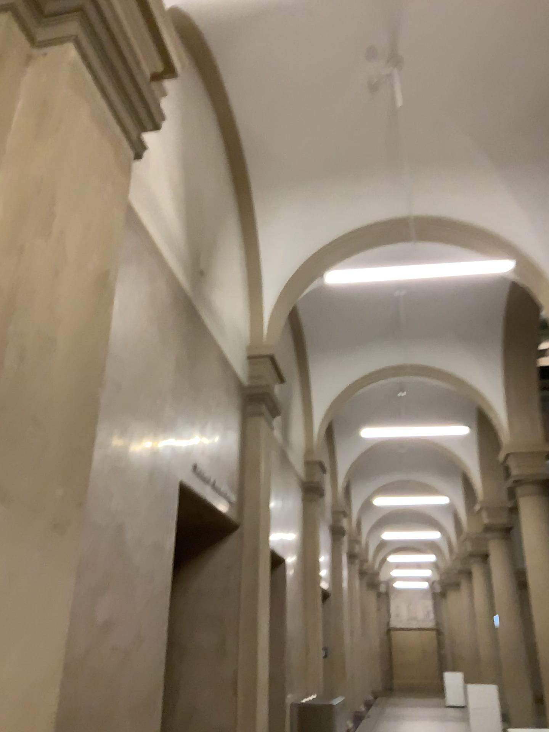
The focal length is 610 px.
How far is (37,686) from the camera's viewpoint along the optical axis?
198 cm

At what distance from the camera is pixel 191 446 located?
4652 millimetres

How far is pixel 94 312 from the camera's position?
254 centimetres

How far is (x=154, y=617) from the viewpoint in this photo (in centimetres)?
391

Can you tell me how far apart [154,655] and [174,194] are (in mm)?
3220

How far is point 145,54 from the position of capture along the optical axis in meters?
3.24

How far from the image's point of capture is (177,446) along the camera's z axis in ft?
14.5

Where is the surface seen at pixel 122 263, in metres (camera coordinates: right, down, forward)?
(-0.94, -0.62, 3.81)

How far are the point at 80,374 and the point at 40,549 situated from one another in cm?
67

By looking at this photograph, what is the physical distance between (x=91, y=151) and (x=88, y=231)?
0.37 metres

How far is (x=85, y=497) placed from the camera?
2.84m

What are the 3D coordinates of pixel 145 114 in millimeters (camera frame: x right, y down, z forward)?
(-666, -1280, 3156)

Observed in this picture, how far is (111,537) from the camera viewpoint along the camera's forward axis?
3.34 m

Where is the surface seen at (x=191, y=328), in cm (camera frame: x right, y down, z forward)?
(-68, -28, 495)

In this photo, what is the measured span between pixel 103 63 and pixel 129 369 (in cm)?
168

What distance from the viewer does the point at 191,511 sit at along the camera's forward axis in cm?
472
